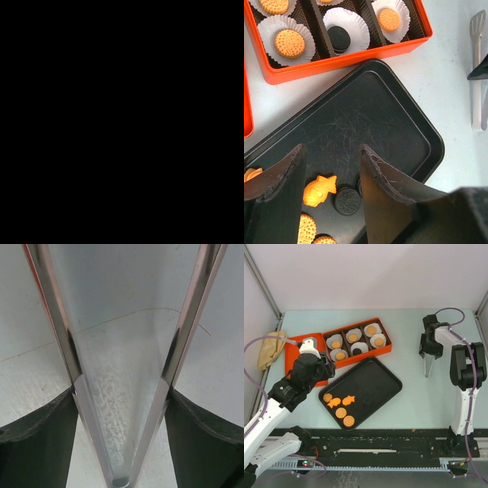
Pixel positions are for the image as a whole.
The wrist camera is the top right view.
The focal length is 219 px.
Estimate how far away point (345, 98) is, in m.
0.393
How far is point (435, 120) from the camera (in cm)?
45.7
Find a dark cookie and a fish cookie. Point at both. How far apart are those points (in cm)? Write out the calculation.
Dark cookie: at (346, 201), depth ≈ 35.2 cm
Fish cookie: at (319, 190), depth ≈ 33.7 cm
Gap across the image ≈ 4.8 cm
Depth gap = 35.2 - 33.7 = 1.5 cm
Total distance = √(gap across the image² + depth gap²) = √(4.8² + 1.5²) = 5.0 cm
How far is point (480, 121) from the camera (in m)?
0.489
